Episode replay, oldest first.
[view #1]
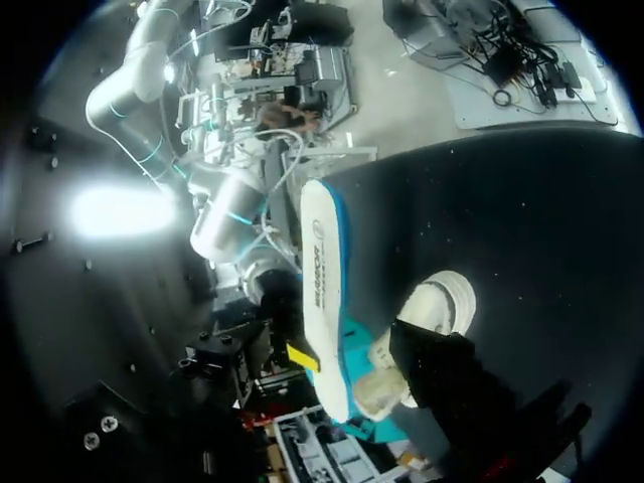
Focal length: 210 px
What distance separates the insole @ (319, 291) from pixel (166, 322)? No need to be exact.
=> 4.62 metres.
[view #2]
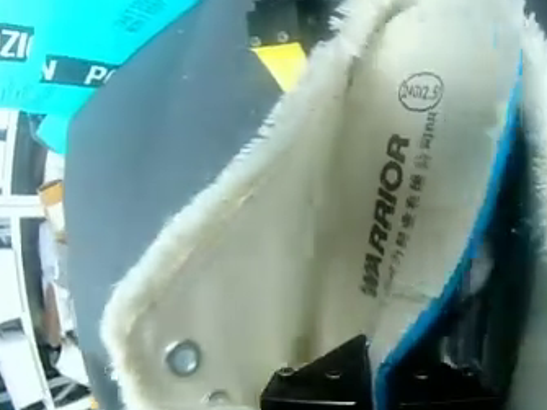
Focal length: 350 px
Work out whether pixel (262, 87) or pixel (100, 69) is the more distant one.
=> Pixel (100, 69).
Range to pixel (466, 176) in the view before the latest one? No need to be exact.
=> 0.18 metres.
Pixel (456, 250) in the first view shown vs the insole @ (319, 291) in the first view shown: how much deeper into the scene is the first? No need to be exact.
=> 0.06 metres.
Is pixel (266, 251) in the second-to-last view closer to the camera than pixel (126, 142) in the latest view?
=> No.
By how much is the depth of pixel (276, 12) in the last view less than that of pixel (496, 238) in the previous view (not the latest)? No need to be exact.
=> 0.07 metres.
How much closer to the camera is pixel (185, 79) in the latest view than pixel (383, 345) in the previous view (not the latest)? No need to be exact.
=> 0.04 metres.
